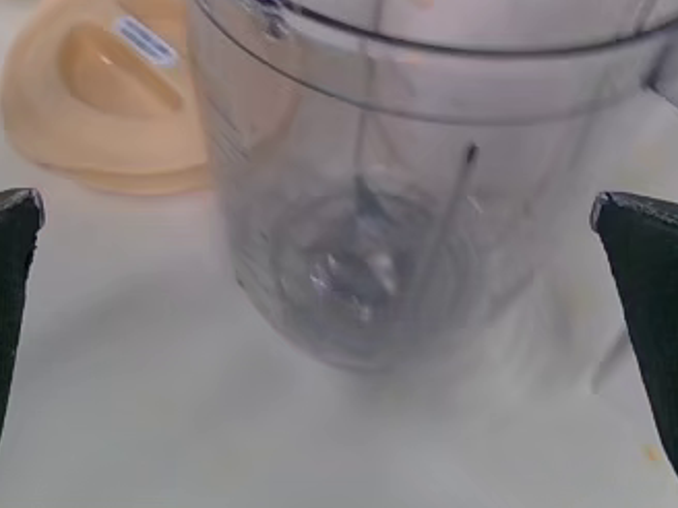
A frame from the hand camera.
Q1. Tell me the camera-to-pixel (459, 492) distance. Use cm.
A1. 27.3 cm

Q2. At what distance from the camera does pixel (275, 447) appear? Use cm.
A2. 27.6 cm

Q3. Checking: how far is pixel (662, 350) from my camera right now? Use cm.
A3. 9.1 cm

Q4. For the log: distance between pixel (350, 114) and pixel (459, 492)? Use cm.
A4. 15.1 cm

